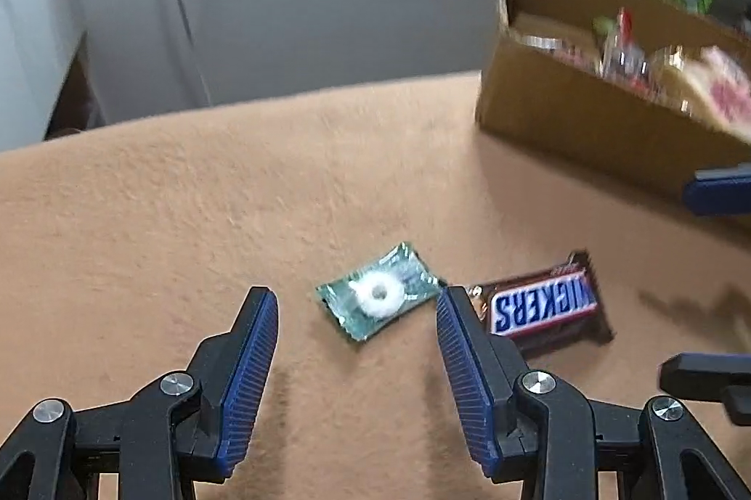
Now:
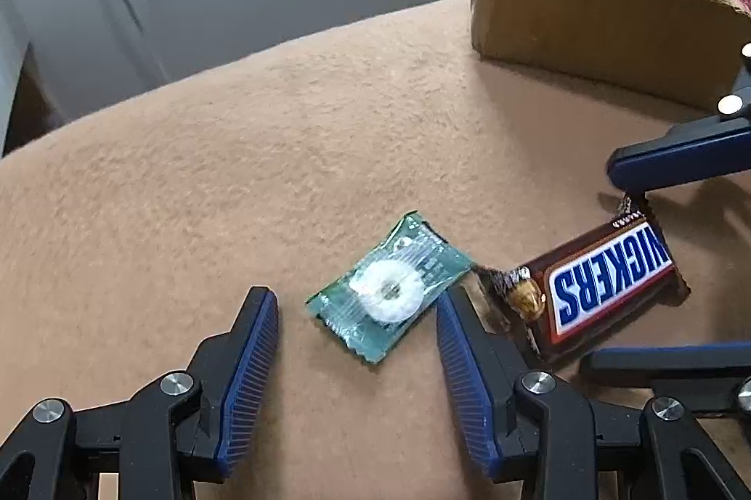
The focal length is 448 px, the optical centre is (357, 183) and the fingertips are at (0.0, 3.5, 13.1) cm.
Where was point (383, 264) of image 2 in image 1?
[377, 274]
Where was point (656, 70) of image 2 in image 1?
[622, 158]
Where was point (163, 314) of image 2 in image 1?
[202, 279]
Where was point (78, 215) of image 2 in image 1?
[141, 194]
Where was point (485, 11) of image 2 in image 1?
[488, 93]
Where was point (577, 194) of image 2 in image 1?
[535, 245]
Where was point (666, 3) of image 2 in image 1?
[633, 108]
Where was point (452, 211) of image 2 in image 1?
[433, 243]
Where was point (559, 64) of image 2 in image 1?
[542, 142]
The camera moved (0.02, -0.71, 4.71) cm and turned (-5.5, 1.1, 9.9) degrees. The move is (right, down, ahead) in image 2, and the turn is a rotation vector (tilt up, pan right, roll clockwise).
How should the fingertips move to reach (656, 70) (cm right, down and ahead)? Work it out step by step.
In image 1: (622, 158)
Lens distortion: too large to triangulate
Depth by eye ≈ 15.8 cm
Right of the camera ≈ 13.0 cm
Down from the camera ≈ -4.9 cm
Offset = (right, down, depth) - fingertips = (13.0, -4.9, 15.8) - (0.0, 3.5, 13.1) = (13.0, -8.4, 2.7) cm
Is that point where the fingertips would close? no
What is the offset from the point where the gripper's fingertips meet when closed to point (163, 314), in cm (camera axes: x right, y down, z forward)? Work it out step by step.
In image 1: (202, 279)
Lens distortion: large, but it has little effect on this depth
Corrected for the turn = (202, 279) rotated by (5.5, -1.1, -9.9) degrees = (210, 261)
Disparity in y = 261 - 314 = -53 px
Pixels from centre = 261 - 183 = 78 px
Depth = (focal length × move down - pixels from centre × move ahead) / disparity = (448 × (-0.71) - 78 × 4.71) / (-53) = (-318.08 - 367.38) / (-53) = -685.46 / (-53) = 12.9 cm
Right of the camera ≈ -6.2 cm
Down from the camera ≈ 4.2 cm
Offset = (right, down, depth) - fingertips = (-6.2, 4.2, 12.9) - (0.0, 3.5, 13.1) = (-6.2, 0.7, -0.2) cm
Is that point where the fingertips would close? no
